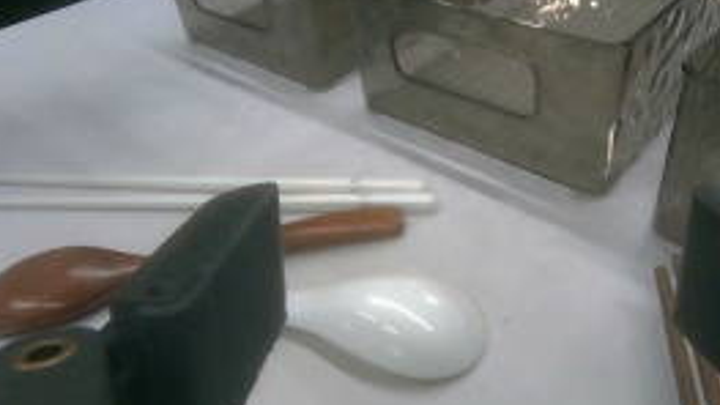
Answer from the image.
If the arms must not cross, with one working from the image's left and the other from its right, which object goes to the left arm, the white ceramic spoon located at (395,327) or the wooden spoon located at (64,277)? Answer: the wooden spoon
If this photo is mirrored horizontally, which side of the white ceramic spoon located at (395,327) will the wooden spoon located at (64,277) be on, right or left? Answer: right
